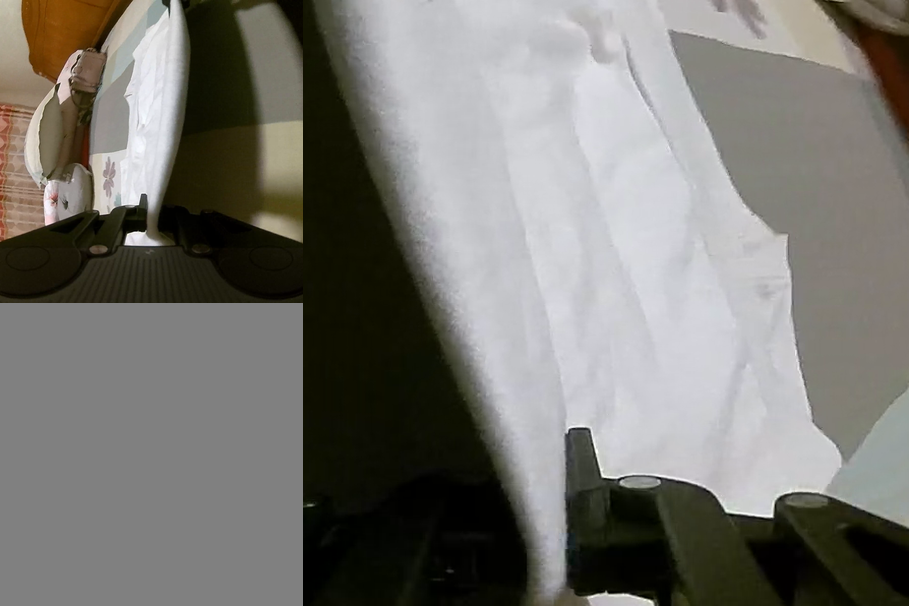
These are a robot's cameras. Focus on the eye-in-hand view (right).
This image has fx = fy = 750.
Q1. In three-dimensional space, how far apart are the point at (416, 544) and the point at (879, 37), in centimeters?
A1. approx. 73.2cm

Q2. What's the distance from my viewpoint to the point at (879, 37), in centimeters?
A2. approx. 68.6cm

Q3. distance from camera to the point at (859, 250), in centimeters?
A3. approx. 48.9cm

